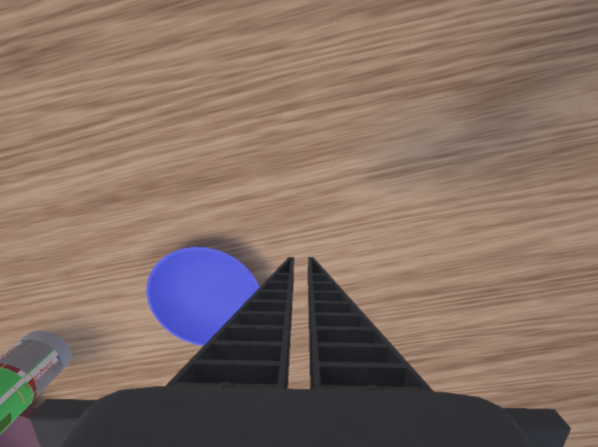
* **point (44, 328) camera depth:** 0.349 m
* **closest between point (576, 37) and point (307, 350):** point (576, 37)
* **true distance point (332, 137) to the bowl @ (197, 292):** 0.213 m
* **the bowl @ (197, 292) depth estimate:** 0.320 m
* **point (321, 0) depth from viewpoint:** 0.232 m
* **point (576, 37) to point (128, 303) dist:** 0.483 m
